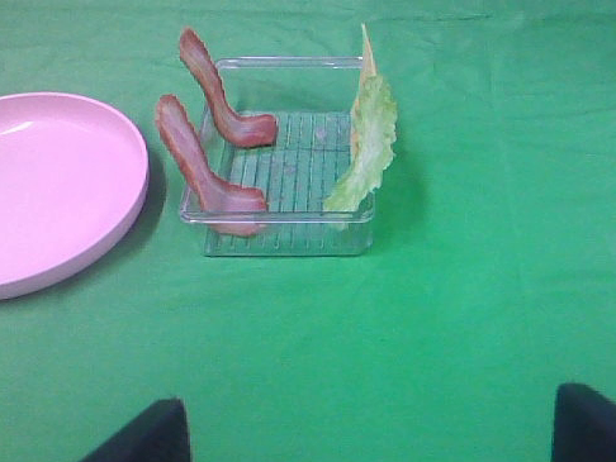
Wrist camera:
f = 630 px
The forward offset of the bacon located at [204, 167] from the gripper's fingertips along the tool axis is 35.3 centimeters.
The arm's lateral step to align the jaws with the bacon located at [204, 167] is 10.7 centimeters to the left.
